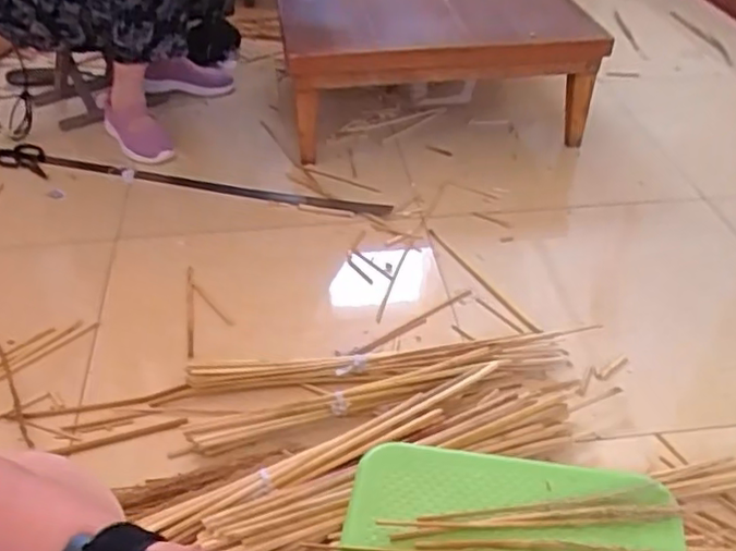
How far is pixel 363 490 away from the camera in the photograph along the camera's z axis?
47.9 cm

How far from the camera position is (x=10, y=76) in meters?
1.879

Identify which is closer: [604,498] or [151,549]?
[151,549]

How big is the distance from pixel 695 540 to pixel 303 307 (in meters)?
0.686

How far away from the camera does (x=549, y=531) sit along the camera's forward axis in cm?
45.2

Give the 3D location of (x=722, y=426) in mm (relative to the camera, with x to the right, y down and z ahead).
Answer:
(502, 216, 942)

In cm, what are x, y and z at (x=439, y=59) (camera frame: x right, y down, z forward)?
(14.3, -41.7, 145.0)

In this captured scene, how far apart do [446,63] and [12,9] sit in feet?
2.906

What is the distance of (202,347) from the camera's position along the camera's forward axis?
1124mm

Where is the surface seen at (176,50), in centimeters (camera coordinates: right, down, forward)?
(-39.2, -44.5, 148.9)

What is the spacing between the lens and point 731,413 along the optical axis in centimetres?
95.6

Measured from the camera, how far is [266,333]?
1.120 meters

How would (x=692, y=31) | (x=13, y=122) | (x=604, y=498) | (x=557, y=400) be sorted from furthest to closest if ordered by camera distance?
1. (x=692, y=31)
2. (x=13, y=122)
3. (x=557, y=400)
4. (x=604, y=498)

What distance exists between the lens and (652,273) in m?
1.181

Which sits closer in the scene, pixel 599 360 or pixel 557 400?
pixel 557 400

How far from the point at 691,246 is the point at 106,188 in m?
1.185

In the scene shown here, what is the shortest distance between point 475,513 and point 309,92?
120.4cm

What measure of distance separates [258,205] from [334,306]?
0.374 m

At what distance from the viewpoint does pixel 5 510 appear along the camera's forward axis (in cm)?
26.9

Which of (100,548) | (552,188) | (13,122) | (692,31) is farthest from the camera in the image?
(692,31)

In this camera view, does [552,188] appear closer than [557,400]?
No

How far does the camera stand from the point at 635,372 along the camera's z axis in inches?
40.00

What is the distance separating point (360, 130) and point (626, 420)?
998 millimetres
